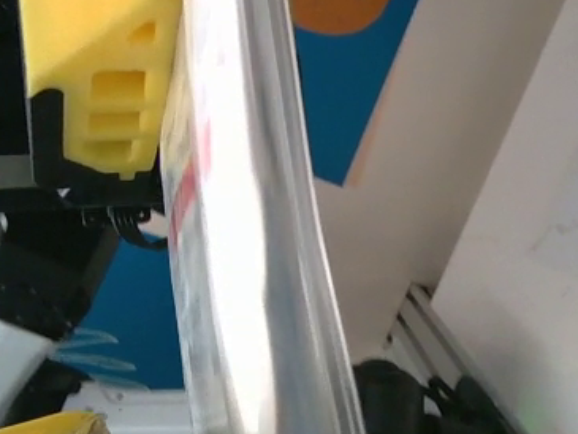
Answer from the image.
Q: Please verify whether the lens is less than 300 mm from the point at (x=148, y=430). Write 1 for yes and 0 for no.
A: 0
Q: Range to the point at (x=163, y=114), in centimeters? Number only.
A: 12.4
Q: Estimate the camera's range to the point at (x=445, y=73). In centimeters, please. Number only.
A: 67.8
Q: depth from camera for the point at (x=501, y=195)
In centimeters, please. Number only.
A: 60.1
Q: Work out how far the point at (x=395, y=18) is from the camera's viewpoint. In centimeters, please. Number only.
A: 66.3
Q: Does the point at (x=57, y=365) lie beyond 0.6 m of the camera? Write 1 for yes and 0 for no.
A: 0
